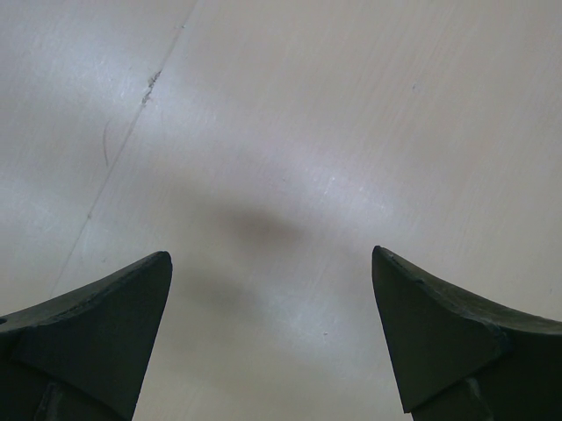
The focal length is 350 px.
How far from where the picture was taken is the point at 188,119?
19.6 cm

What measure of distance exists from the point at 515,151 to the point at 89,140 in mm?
269

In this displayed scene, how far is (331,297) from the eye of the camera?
0.22m

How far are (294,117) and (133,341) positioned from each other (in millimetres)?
147

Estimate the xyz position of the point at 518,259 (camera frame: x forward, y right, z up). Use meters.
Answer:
(0.244, 0.167, -0.033)

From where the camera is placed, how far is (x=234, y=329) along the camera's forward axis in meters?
0.21

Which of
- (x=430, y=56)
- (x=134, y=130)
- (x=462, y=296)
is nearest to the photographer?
(x=462, y=296)

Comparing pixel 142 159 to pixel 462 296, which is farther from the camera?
pixel 142 159

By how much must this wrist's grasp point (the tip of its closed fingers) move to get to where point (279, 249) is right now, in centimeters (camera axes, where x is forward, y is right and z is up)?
(6.3, 0.3, -0.3)

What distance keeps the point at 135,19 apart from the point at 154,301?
0.498 feet

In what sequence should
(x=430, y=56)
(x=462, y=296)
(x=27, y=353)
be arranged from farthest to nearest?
(x=430, y=56), (x=462, y=296), (x=27, y=353)

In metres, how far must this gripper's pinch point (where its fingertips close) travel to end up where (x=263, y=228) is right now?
0.06

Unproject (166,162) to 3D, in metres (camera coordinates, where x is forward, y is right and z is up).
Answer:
(0.196, -0.066, 0.029)

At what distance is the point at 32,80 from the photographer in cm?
18.0

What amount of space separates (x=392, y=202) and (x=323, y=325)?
0.09m

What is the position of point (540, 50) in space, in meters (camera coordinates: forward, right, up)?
(0.230, 0.172, 0.109)

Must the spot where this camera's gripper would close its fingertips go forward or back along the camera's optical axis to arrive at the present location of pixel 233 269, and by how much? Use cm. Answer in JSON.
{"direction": "forward", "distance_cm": 6.0}

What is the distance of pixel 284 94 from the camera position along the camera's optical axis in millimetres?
203

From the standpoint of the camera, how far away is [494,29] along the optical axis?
222 millimetres

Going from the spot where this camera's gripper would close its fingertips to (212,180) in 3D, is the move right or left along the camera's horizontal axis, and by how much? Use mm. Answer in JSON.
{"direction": "left", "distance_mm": 35}

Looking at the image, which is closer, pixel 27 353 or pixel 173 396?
pixel 27 353

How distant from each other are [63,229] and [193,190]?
7.4 centimetres

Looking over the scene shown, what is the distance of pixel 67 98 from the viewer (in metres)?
0.18

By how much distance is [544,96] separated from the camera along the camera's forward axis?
23.4 centimetres

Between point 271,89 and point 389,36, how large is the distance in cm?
8.1

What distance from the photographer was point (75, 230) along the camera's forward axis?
191 millimetres

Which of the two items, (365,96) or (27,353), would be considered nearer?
(27,353)
